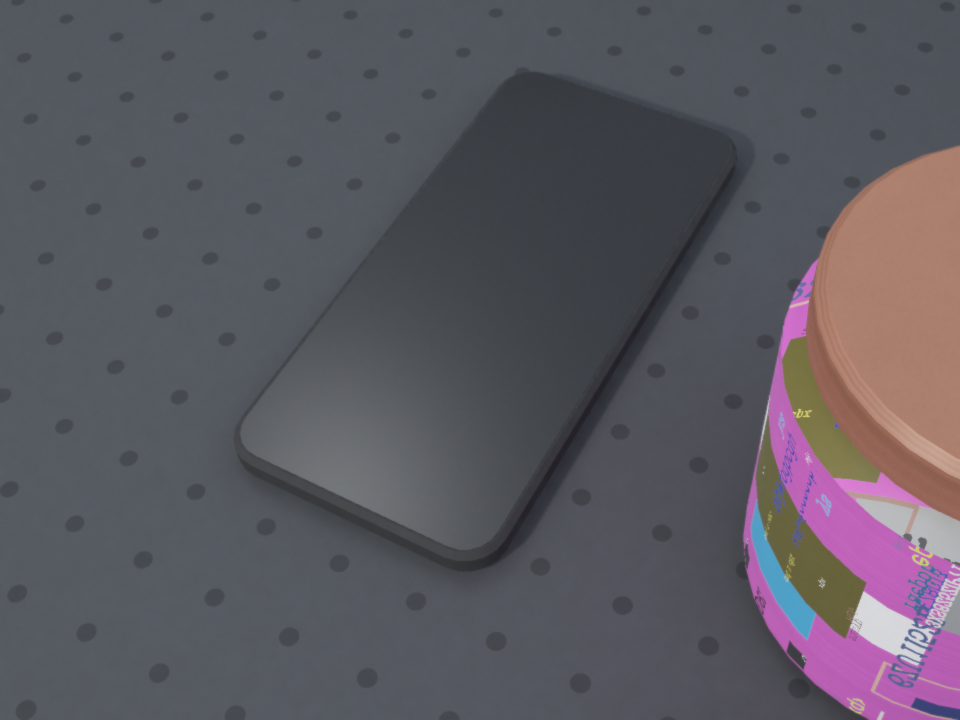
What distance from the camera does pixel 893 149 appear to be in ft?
1.265

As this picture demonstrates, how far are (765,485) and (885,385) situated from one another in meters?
0.056

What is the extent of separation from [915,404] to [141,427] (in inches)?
7.90

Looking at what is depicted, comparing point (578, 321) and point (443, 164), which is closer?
point (578, 321)

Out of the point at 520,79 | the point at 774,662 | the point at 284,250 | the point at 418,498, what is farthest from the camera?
the point at 520,79

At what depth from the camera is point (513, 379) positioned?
0.335 meters

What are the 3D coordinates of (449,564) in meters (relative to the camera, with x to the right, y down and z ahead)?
(-0.007, 0.047, 0.310)

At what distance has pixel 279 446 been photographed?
0.327 m

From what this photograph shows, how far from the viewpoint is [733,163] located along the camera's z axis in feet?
1.235

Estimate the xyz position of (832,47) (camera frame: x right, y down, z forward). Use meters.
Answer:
(0.108, -0.096, 0.413)

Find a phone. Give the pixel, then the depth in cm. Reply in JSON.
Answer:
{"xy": [488, 319], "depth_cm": 34.6}

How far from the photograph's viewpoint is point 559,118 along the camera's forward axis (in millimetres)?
389

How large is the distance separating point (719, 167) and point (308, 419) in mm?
136

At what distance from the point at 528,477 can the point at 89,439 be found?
4.47 inches

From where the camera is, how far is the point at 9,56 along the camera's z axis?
43.2 centimetres

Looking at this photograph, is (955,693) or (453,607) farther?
(453,607)

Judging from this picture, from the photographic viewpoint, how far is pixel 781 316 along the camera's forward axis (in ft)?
1.154

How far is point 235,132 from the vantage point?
405mm
